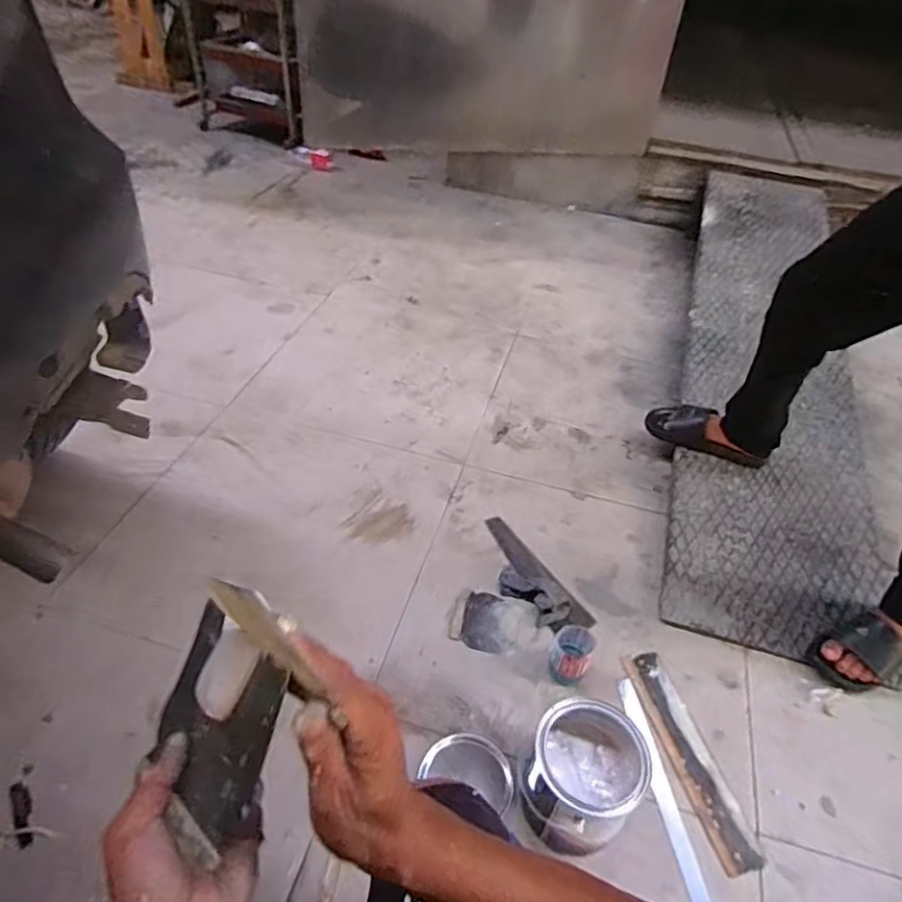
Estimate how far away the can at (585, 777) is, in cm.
85.6
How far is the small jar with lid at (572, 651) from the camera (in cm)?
104.0
